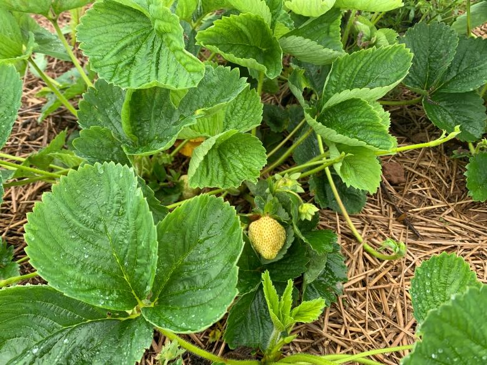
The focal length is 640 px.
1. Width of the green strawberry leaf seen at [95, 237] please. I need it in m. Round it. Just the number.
0.08
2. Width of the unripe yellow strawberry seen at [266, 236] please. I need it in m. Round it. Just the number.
0.02
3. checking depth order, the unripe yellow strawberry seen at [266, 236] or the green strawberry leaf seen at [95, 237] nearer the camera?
green strawberry leaf
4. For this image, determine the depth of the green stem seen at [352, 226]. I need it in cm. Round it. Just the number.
45
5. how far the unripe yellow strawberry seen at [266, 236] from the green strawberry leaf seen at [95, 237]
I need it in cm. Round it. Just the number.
11
